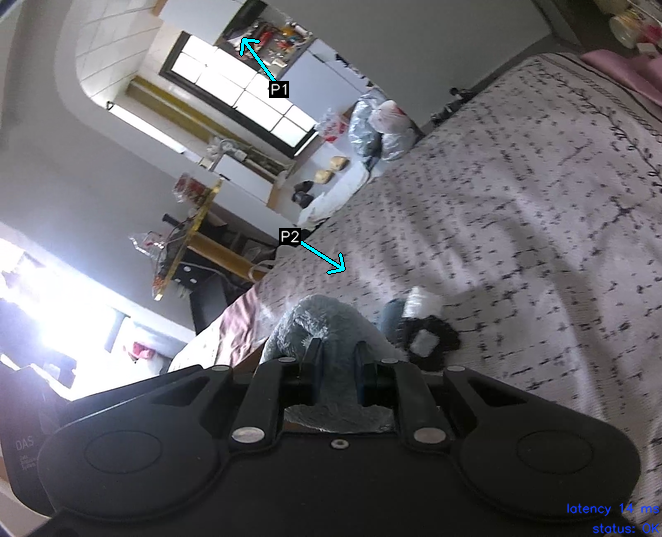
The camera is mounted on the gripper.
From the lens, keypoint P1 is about 2.15m away.
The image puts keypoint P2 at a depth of 0.55m.
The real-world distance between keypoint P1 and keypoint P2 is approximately 2.85m.
